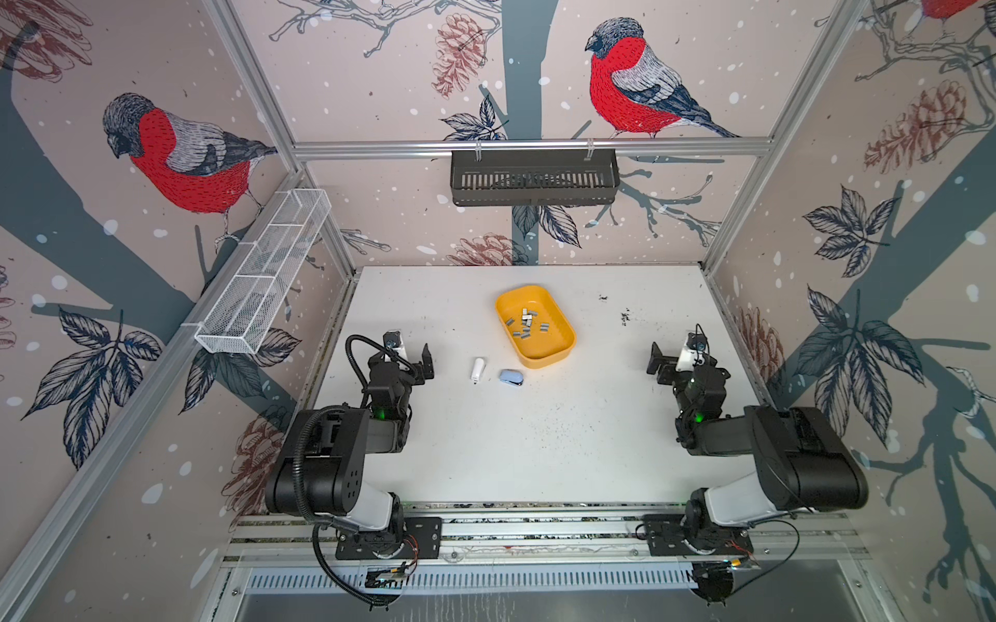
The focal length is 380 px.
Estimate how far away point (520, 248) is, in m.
1.229
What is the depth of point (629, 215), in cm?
114.2
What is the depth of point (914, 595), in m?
0.646
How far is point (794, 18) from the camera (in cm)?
75.9
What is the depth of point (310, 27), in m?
0.771
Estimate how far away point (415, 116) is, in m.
0.912
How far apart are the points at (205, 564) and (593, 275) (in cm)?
115.3
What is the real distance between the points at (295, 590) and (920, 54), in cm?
140.9
